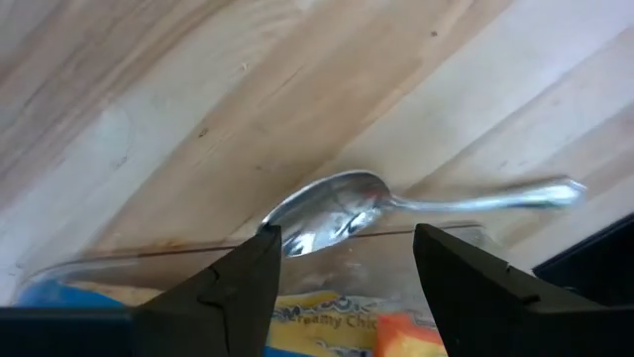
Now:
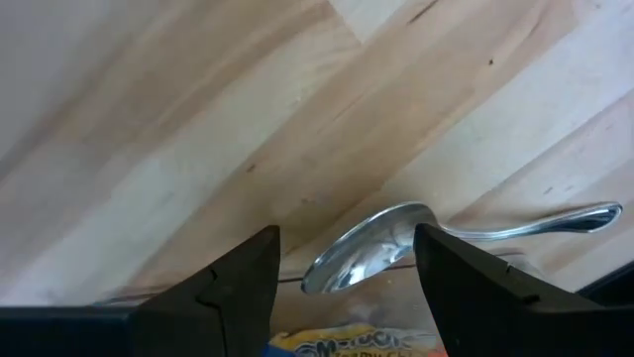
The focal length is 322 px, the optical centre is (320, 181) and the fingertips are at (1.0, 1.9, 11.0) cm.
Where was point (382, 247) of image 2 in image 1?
[331, 216]
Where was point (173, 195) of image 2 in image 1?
[126, 159]
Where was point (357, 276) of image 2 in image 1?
[306, 243]
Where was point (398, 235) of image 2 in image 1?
[347, 204]
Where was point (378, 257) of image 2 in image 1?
[328, 225]
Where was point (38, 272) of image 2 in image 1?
out of view
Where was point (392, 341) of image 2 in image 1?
[353, 306]
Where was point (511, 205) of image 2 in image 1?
[467, 178]
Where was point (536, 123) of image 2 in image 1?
[485, 97]
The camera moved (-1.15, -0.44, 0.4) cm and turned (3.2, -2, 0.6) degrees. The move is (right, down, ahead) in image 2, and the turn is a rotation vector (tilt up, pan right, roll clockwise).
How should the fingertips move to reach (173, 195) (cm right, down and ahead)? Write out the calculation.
In image 1: (126, 159)
Lens distortion: small
Without the rotation = (126, 159) rotated by (-3.2, 2, -0.6) degrees = (141, 179)
Shift in x = 141 - 173 = -32 px
Pixels from centre = 141 - 320 = -179 px
Depth = (focal length * move right - pixels from centre * move ahead) / shift = (322 * (-1.15) - (-179) * 0.4) / (-32) = (-370.3 - (-71.6)) / (-32) = -298.7 / (-32) = 9.3 cm
Right of the camera = (x - centre x) * depth / focal length = (173 - 320) * 9.3 / 322 = -4.2 cm
Down from the camera = (y - centre y) * depth / focal length = (195 - 181) * 9.3 / 322 = 0.4 cm
Offset = (right, down, depth) - fingertips = (-4.2, 0.4, 9.3) - (1.0, 1.9, 11.0) = (-5.2, -1.5, -1.7) cm
If I closed now, would that point be between the fingertips? no
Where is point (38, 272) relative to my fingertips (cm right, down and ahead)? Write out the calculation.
In image 1: out of view, so can't triangulate
Depth by eye ≈ 9.6 cm
Right of the camera ≈ -8.6 cm
Down from the camera ≈ 2.7 cm
Offset = (right, down, depth) - fingertips = (-8.6, 2.7, 9.6) - (1.0, 1.9, 11.0) = (-9.6, 0.8, -1.4) cm
If I closed now, would that point be between the fingertips? no
